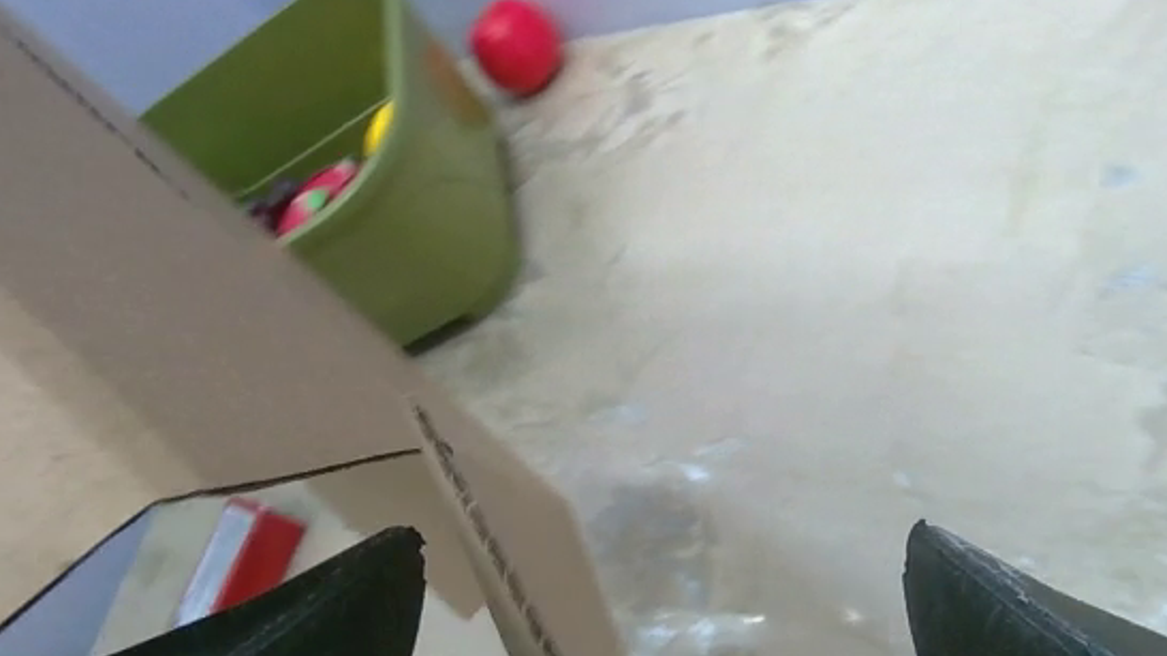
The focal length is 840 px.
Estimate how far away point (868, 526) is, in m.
0.46
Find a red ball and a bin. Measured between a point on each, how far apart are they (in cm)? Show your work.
Red ball: at (514, 39), depth ≈ 70.3 cm
Bin: at (415, 242), depth ≈ 57.7 cm
Difference across the image ≈ 20.6 cm
Depth difference = 70.3 - 57.7 = 12.6 cm
Straight-line distance = sqrt(difference across the image^2 + depth difference^2) = sqrt(20.6^2 + 12.6^2) = 24.1 cm
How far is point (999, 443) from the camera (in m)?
0.45
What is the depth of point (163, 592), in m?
0.73
